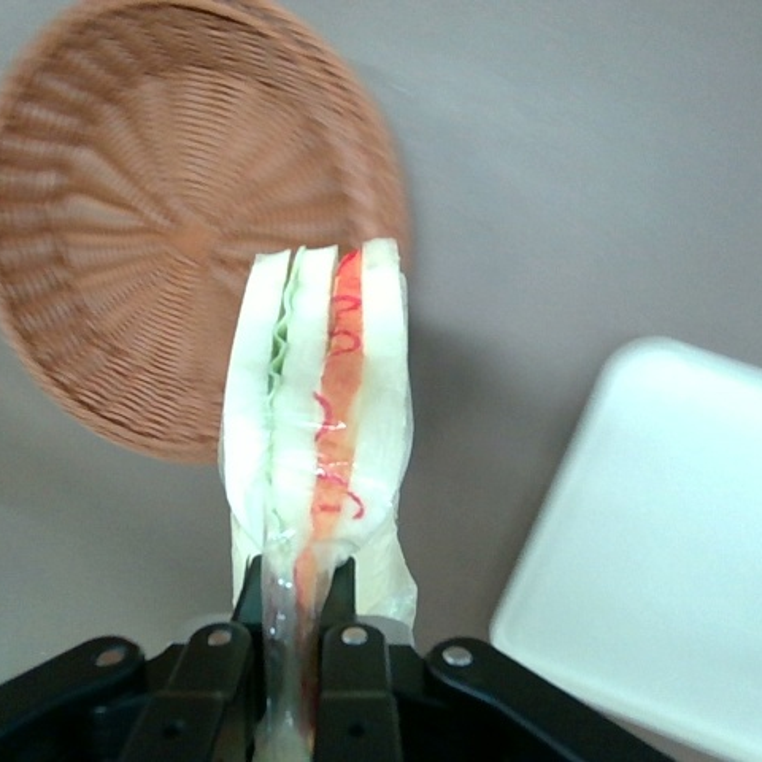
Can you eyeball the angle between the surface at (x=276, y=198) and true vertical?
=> 88°
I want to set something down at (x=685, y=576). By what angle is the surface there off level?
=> 1°
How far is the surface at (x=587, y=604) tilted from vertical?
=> 90°
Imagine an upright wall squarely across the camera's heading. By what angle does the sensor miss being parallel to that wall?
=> 74°
